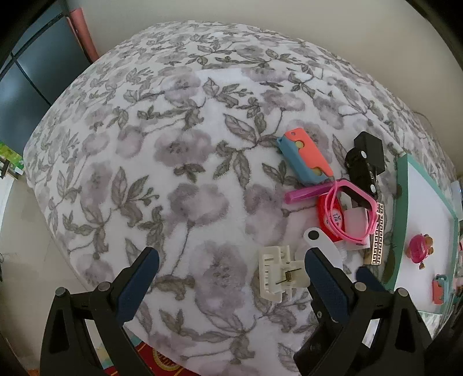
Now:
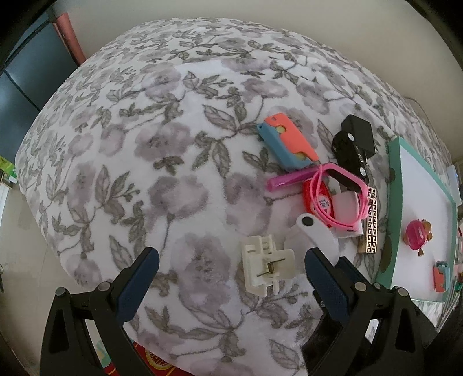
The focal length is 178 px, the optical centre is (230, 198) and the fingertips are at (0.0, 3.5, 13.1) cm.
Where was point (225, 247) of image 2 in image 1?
[243, 256]
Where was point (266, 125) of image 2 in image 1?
[286, 139]
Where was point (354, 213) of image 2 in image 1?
[363, 228]
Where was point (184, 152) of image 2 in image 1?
[205, 161]
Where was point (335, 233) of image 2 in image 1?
[345, 246]
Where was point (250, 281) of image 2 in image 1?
[266, 288]
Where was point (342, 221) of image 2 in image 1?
[352, 235]
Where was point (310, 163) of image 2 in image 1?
[325, 178]
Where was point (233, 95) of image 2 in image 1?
[253, 106]
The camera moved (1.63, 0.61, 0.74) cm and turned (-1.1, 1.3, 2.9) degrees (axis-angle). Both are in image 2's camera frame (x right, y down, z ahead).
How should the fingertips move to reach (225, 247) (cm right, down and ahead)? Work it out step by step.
Same point in image 1: (243, 256)
Lens distortion: small
With the camera's turn undone = (243, 256) rotated by (1.1, -1.3, -2.9) degrees = (242, 252)
Disparity in x = 242 - 225 = 17 px
Pixels from centre = 242 - 230 = 12 px
Depth = (focal length · move right - pixels from centre · move ahead) / disparity = (178 · 1.63 - 12 · 0.74) / 17 = (290.14 - 8.88) / 17 = 281.26 / 17 = 16.5 cm
Right of the camera ≈ -0.5 cm
Down from the camera ≈ 4.7 cm
Offset = (right, down, depth) - fingertips = (-0.5, 4.7, 16.5) - (0.0, 3.5, 13.1) = (-0.5, 1.2, 3.4) cm
Between the fingers? no
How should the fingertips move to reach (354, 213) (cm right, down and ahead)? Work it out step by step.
Same point in image 1: (363, 228)
Lens distortion: too large to triangulate
Estimated depth ≈ 13.2 cm
Right of the camera ≈ 11.1 cm
Down from the camera ≈ 1.3 cm
Offset = (right, down, depth) - fingertips = (11.1, 1.3, 13.2) - (0.0, 3.5, 13.1) = (11.1, -2.2, 0.1) cm
Between the fingers? no
